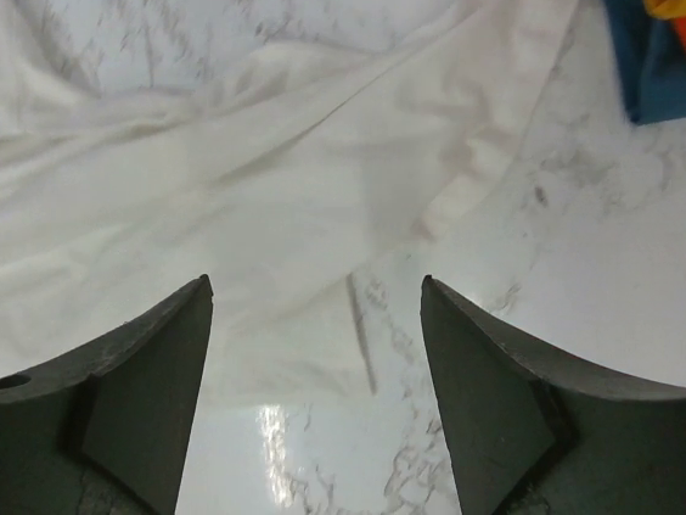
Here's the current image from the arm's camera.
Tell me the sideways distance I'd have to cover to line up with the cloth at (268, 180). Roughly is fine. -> 0.03 meters to the left
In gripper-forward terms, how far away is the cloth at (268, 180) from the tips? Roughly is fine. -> 0.14 meters
